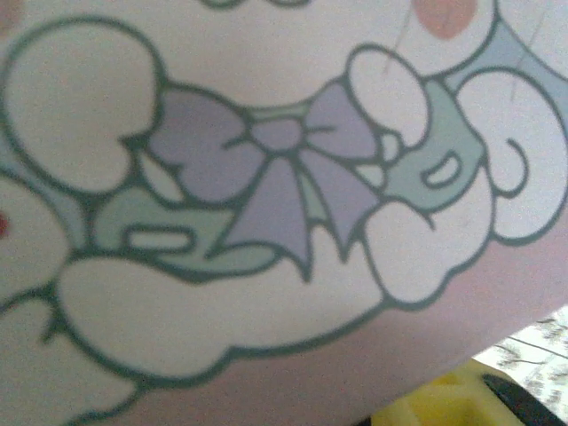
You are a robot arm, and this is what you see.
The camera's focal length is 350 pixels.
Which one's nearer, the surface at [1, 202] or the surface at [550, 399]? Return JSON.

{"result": "surface at [1, 202]"}

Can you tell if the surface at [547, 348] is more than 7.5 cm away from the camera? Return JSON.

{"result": true}

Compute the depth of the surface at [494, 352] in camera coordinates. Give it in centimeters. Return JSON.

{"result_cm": 14.6}

